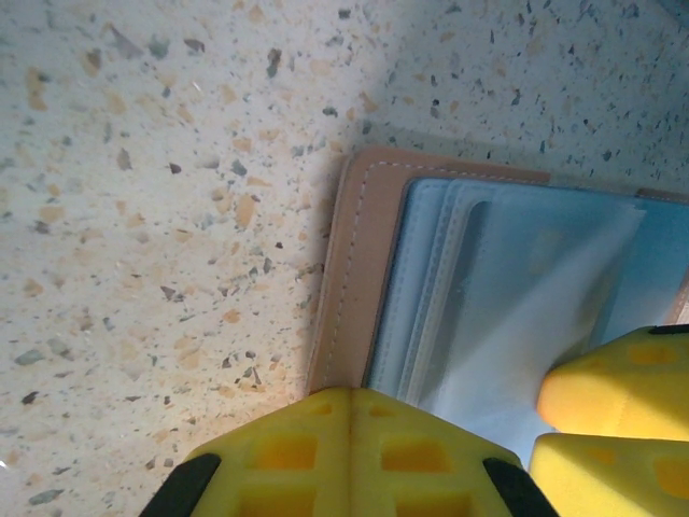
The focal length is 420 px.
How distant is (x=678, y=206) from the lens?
13.8 centimetres

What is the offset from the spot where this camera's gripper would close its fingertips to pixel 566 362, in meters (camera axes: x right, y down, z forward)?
(0.065, -0.003, 0.030)

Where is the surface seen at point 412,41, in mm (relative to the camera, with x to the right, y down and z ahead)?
(13, -41, 78)

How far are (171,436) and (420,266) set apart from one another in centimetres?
5.9

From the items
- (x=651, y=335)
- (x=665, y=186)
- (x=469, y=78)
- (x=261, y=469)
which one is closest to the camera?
(x=261, y=469)

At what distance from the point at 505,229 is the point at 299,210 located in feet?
0.153

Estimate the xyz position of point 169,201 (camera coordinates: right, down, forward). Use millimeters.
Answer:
(-28, -9, 66)

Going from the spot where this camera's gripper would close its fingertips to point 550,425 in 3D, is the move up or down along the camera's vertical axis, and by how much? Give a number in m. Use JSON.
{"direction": "down", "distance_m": 0.019}

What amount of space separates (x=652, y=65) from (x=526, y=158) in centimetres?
5.4

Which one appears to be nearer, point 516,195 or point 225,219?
point 225,219

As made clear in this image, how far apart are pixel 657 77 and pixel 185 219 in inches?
5.41

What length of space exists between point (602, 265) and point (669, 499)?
0.205 feet

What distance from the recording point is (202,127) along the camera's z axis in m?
0.065

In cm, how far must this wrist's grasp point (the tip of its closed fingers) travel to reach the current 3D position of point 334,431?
2.3

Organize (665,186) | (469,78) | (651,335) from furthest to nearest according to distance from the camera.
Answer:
(665,186) → (651,335) → (469,78)

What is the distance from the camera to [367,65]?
0.247 ft

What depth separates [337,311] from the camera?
8.5 cm

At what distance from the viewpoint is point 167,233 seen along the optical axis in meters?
0.067

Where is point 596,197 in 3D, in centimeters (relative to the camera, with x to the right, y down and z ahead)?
(6.5, -1.6, 10.7)

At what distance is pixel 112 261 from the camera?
64 millimetres

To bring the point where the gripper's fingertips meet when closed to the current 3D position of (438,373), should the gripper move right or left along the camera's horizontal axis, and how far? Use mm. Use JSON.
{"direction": "right", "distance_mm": 21}

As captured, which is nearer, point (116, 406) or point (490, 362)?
point (116, 406)

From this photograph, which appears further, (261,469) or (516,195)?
(516,195)

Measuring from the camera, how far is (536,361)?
0.115 metres

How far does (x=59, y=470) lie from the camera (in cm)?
7.1

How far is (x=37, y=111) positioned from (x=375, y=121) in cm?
5.3

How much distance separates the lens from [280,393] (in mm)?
89
